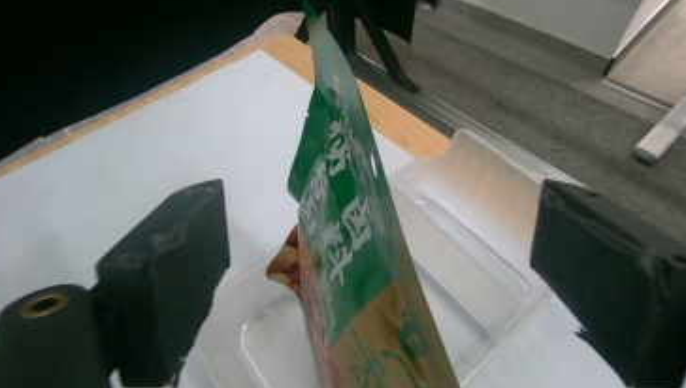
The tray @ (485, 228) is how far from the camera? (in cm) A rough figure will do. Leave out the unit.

34

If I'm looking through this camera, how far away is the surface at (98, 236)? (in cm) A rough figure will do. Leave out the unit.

37

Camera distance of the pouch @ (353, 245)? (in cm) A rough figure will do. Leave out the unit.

17

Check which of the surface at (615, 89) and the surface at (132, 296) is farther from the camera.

surface at (615, 89)

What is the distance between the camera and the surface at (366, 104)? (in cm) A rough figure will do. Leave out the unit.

50

